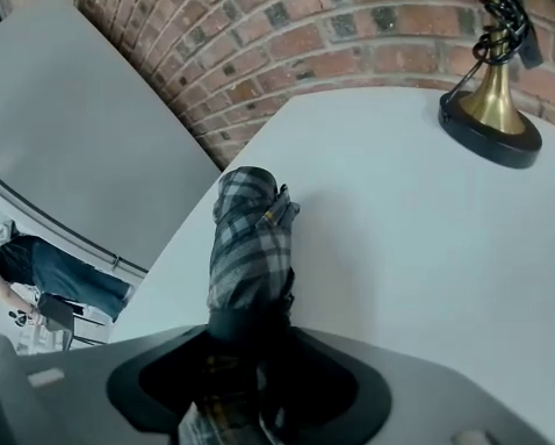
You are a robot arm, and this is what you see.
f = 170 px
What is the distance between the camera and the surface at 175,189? Estimated at 53.9 centimetres.
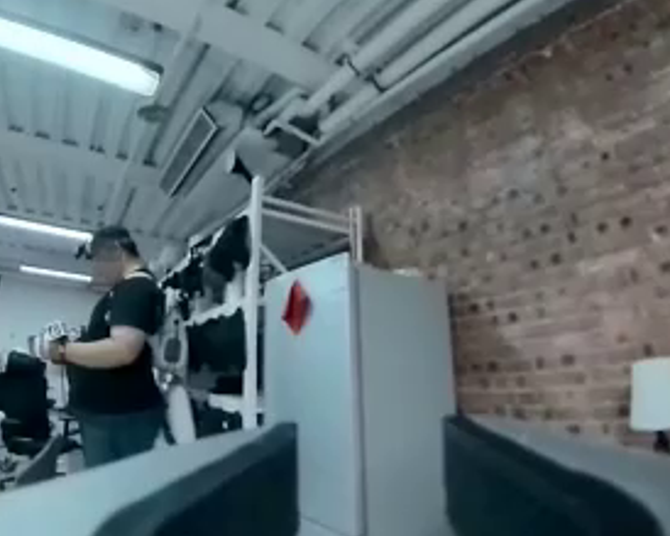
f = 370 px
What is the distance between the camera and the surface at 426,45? Estimated at 140.7 centimetres.
